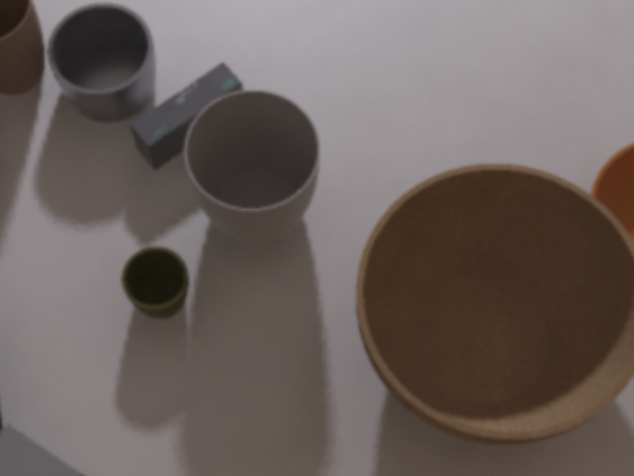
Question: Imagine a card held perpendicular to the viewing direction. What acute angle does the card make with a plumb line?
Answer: Around 67°.

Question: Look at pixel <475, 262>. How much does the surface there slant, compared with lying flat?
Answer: Around 45°.

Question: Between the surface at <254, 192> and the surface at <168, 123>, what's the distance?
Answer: Around 81 millimeters.

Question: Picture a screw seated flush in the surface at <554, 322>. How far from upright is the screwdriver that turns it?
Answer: Around 44°.

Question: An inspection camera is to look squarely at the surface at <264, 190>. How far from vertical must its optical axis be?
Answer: Around 0°.

